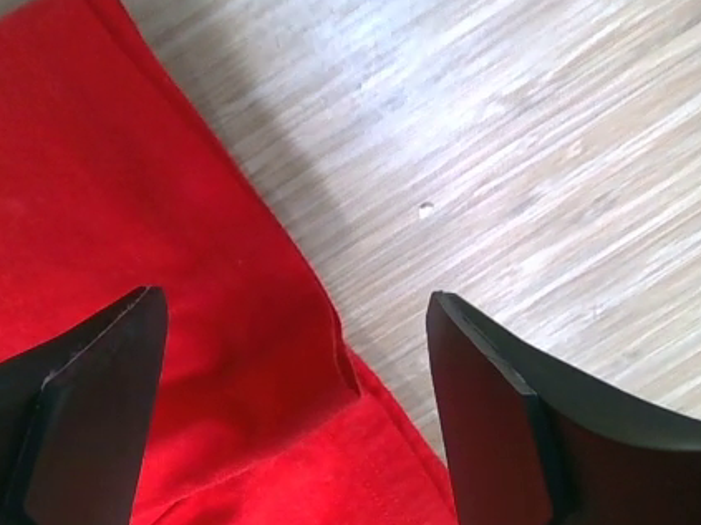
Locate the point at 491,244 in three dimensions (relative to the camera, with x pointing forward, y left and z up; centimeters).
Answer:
(20.5, -4.3, 0.6)

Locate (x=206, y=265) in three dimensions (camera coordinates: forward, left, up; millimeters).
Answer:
(179, 40, -1)

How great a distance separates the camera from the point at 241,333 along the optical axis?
19.1cm

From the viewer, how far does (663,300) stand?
0.24 metres

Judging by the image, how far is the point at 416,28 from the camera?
16.5 centimetres

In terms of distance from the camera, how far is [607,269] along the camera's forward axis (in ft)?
0.73

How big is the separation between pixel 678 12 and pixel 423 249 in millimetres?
98

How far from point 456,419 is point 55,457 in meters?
0.07

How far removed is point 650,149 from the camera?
20.6cm

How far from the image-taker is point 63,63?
14.3cm

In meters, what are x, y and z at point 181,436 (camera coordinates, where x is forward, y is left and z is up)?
(0.187, 0.049, -0.050)

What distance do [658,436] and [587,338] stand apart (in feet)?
0.57

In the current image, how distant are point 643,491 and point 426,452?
0.18m

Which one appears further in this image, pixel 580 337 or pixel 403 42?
pixel 580 337

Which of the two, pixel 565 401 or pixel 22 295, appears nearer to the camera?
pixel 565 401

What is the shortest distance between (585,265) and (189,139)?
13.6 centimetres

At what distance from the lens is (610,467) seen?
0.213ft

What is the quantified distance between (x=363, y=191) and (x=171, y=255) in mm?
56

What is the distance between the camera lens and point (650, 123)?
201mm

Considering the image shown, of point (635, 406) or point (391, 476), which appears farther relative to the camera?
point (391, 476)

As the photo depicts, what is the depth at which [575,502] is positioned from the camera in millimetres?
73

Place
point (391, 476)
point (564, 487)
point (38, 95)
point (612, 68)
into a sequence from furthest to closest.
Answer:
point (391, 476) > point (612, 68) > point (38, 95) > point (564, 487)

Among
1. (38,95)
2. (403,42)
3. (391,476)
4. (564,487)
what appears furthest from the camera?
(391,476)
